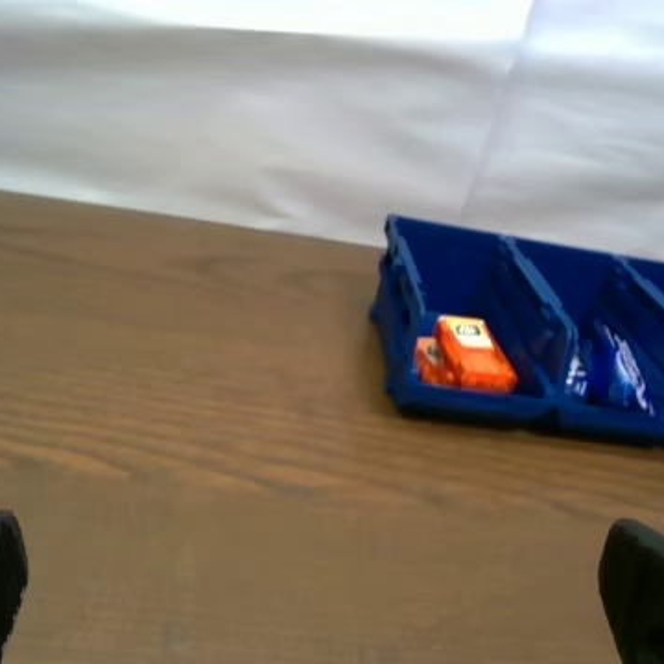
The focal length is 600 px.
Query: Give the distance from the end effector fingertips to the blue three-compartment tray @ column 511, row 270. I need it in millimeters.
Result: 389 millimetres
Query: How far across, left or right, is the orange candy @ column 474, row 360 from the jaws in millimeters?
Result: 94 millimetres to the right
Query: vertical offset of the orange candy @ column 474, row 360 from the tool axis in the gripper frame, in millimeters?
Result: 112 millimetres down
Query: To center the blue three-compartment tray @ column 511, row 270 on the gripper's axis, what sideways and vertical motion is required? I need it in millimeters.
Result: 133 millimetres to the right, 82 millimetres down
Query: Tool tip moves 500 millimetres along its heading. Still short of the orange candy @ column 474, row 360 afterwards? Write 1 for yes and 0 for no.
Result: 0
